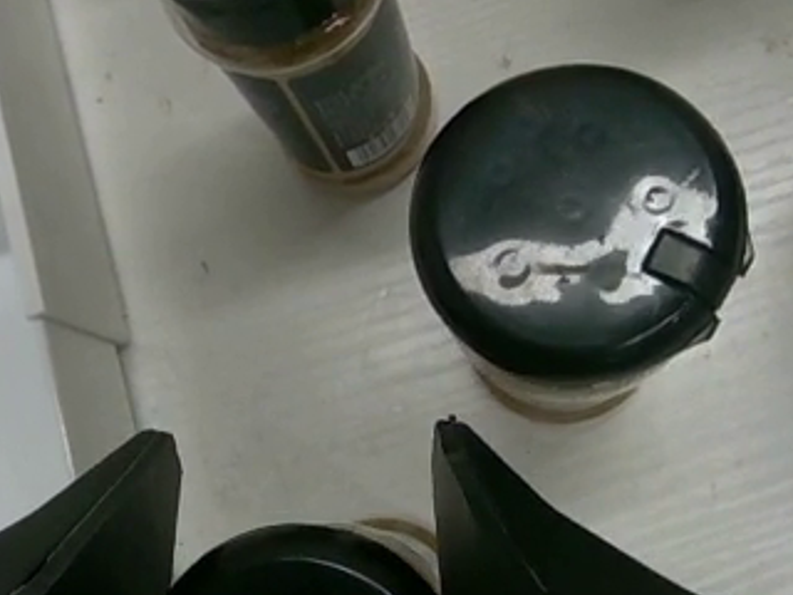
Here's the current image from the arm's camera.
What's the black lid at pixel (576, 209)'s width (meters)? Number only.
0.040

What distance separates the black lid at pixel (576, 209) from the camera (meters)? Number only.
0.118

